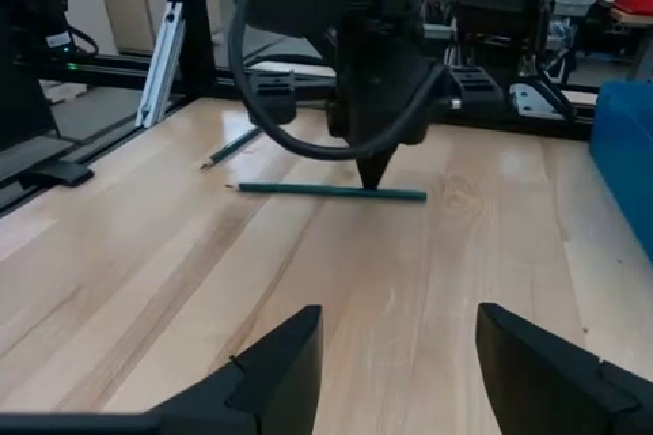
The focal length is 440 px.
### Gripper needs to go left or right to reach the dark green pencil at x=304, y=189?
left

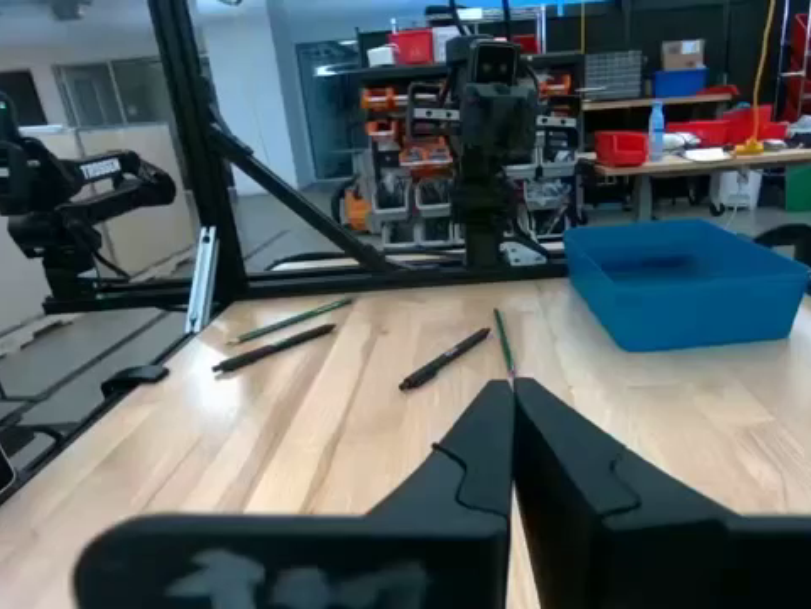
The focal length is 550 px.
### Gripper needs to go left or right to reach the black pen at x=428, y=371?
left

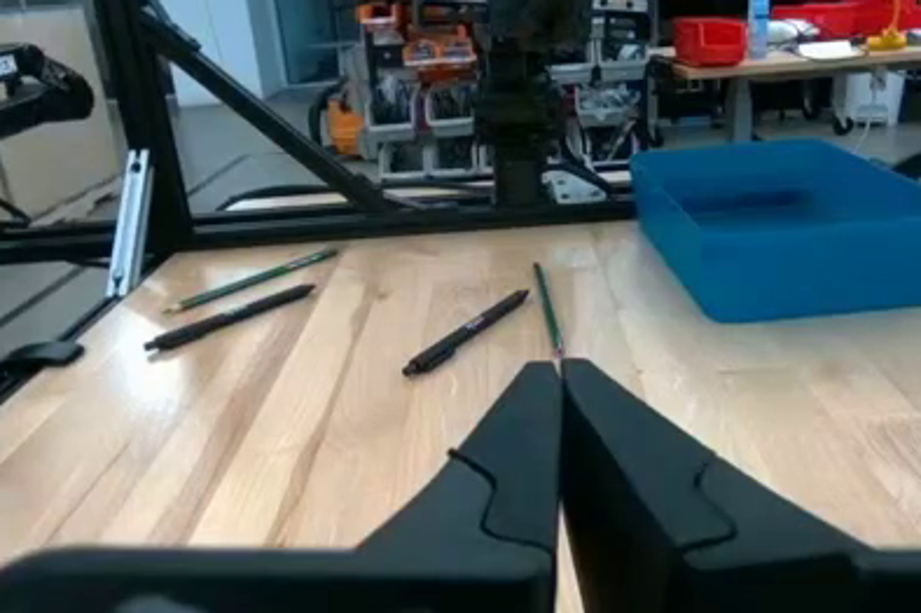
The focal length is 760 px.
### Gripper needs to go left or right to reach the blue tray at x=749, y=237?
right

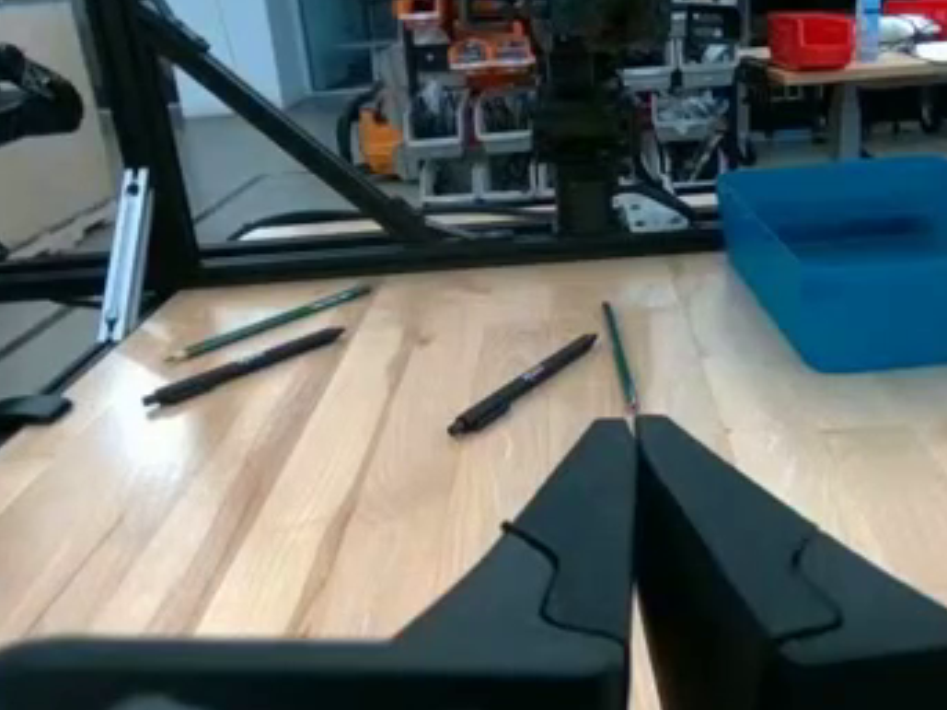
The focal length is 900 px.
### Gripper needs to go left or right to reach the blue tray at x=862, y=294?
right

